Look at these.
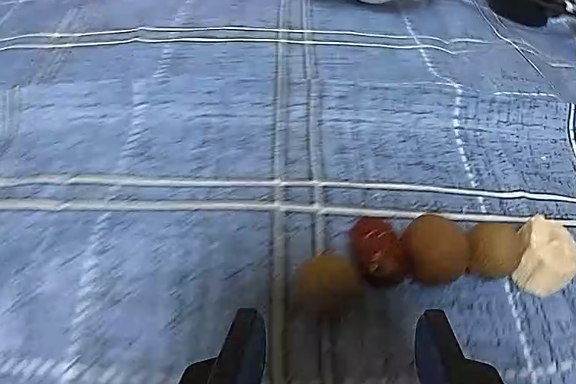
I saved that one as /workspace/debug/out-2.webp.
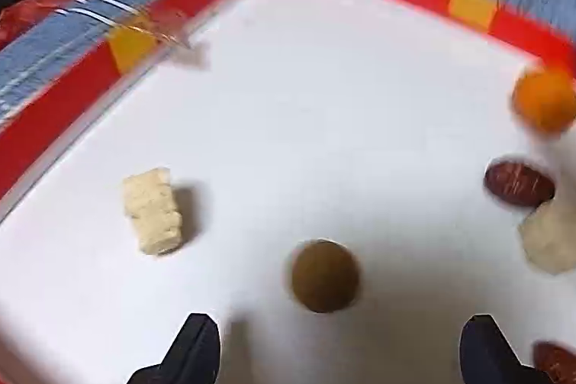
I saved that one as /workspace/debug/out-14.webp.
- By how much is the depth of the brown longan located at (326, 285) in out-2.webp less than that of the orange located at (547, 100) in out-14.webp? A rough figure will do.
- 0.04 m
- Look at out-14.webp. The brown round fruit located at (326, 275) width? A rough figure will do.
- roughly 0.02 m
